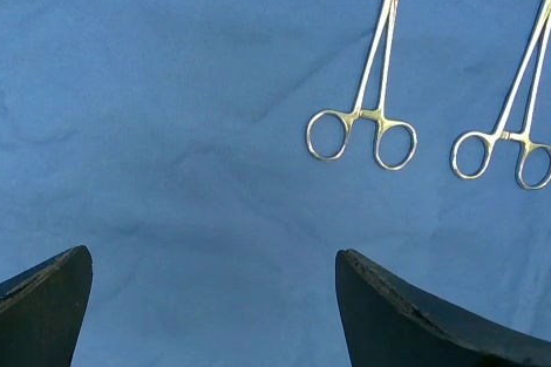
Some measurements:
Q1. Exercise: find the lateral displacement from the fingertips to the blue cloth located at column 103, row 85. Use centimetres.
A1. Left by 6.8 cm

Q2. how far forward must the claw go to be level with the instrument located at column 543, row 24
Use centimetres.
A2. 18.9 cm

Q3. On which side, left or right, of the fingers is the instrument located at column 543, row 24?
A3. Right

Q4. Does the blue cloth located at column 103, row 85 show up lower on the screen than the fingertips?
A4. No

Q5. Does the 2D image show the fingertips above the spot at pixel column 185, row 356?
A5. Yes

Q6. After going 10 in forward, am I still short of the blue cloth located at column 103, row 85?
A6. No

